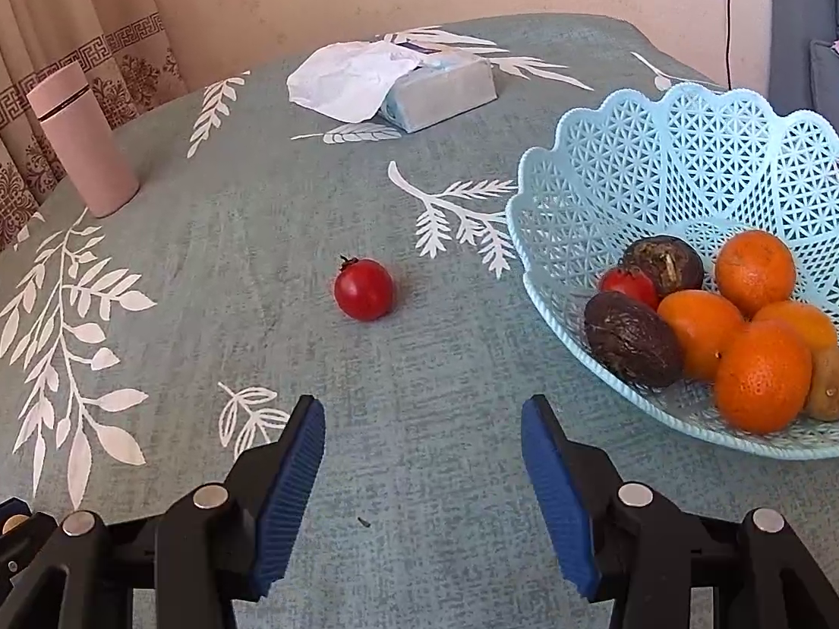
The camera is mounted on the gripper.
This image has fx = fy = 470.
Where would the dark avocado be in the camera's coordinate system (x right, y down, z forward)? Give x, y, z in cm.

(6.7, 1.5, 13.5)

